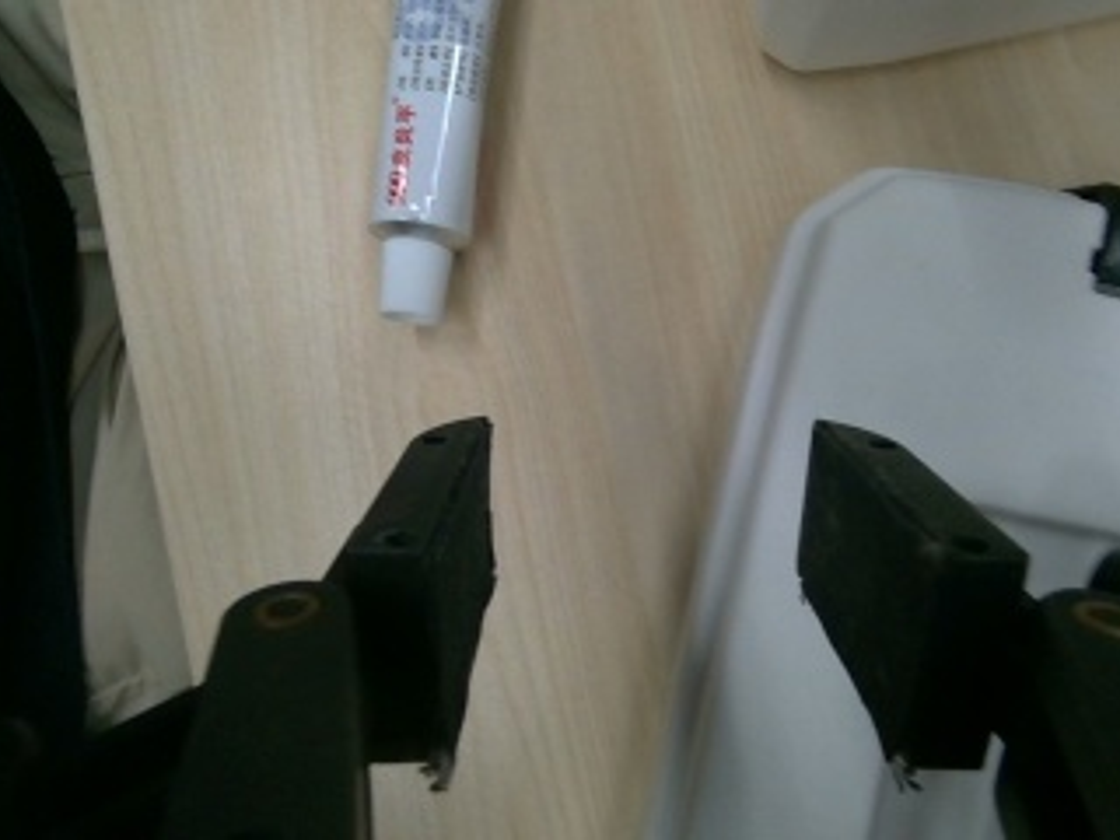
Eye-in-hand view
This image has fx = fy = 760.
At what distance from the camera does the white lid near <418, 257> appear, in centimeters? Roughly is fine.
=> Around 16cm.
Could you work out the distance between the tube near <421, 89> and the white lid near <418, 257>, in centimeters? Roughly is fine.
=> Around 4cm.
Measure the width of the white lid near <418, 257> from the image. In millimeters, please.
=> Around 13mm.
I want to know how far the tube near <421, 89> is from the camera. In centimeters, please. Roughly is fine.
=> Around 16cm.
